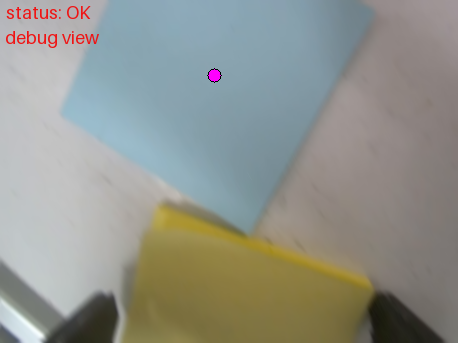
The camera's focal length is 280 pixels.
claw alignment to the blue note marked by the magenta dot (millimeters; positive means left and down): +7, -69
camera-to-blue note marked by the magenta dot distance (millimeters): 86
